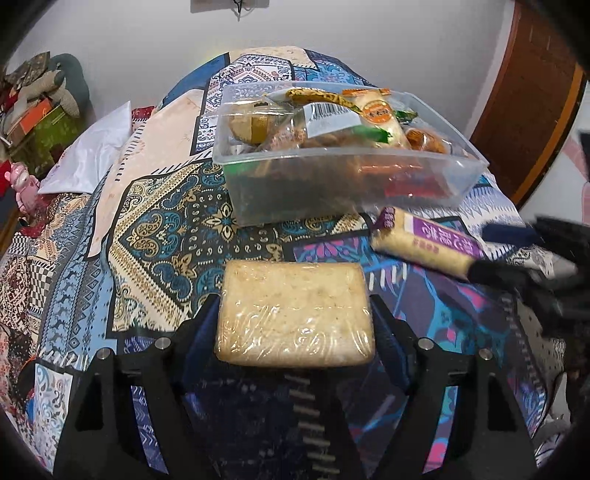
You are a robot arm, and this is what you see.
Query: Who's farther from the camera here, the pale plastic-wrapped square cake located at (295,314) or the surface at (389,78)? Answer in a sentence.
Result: As for the pale plastic-wrapped square cake located at (295,314) and the surface at (389,78), the farther away is the surface at (389,78).
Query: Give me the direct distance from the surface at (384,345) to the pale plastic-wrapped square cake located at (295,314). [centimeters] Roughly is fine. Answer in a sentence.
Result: Measured point to point, the surface at (384,345) and the pale plastic-wrapped square cake located at (295,314) are 4 cm apart.
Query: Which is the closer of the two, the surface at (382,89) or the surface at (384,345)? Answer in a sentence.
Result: When the surface at (382,89) and the surface at (384,345) are compared by distance to the camera, the closer is the surface at (384,345).
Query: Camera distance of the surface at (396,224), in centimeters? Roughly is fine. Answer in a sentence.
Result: The camera is separated from the surface at (396,224) by 16 cm.
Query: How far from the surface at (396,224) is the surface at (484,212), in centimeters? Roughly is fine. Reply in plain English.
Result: Straight-line distance, the surface at (484,212) to the surface at (396,224): 18 cm.
